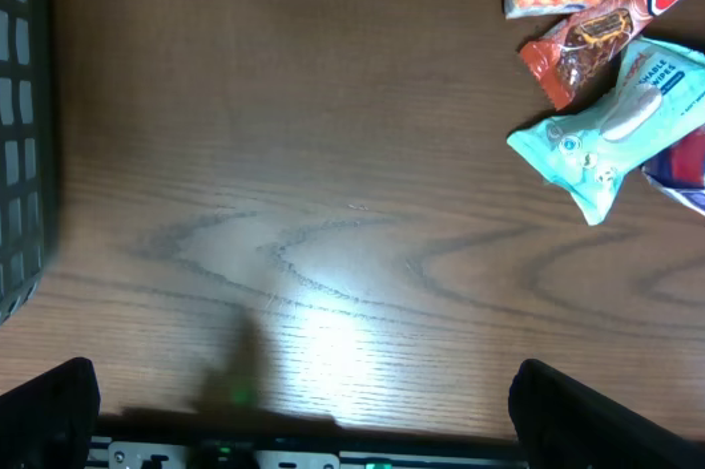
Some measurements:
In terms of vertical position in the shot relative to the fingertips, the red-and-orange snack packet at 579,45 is further up.
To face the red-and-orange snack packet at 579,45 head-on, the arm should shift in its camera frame up.
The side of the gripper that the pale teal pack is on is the right.
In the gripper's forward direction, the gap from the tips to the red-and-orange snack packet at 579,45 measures 24.5 cm.
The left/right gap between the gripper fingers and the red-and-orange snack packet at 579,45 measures 18.8 cm to the right.
